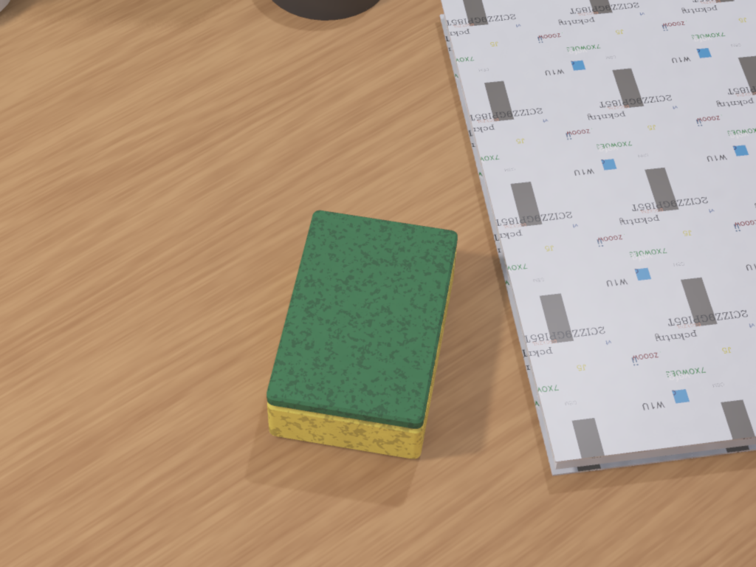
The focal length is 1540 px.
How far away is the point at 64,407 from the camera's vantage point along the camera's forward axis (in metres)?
0.595

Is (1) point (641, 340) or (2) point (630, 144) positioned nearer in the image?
(1) point (641, 340)

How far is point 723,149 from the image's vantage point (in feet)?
2.175

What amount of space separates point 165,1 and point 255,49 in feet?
0.173

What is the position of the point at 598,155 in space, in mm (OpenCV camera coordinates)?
(94, -55, 660)

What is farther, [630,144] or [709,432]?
[630,144]

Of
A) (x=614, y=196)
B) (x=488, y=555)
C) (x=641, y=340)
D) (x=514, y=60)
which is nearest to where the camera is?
(x=488, y=555)

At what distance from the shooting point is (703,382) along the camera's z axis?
594 millimetres

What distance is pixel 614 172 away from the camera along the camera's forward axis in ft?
2.147

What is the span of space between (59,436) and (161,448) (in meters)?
0.039

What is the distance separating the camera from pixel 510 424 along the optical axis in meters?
0.595

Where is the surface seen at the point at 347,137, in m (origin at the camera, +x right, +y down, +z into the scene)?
(-0.013, -0.064, 0.678)

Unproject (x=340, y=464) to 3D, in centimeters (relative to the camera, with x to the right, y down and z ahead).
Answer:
(-1.4, 6.8, 58.3)

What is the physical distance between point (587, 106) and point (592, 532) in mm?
201

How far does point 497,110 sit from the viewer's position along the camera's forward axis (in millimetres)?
673

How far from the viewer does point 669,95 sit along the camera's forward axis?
681mm

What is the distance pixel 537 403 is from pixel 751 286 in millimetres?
102

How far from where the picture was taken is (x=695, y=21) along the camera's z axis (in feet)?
2.322

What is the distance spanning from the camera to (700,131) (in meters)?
0.669

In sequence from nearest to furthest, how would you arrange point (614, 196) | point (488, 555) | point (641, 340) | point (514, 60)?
point (488, 555), point (641, 340), point (614, 196), point (514, 60)

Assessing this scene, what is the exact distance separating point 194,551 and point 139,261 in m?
0.134

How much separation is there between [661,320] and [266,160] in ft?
0.603
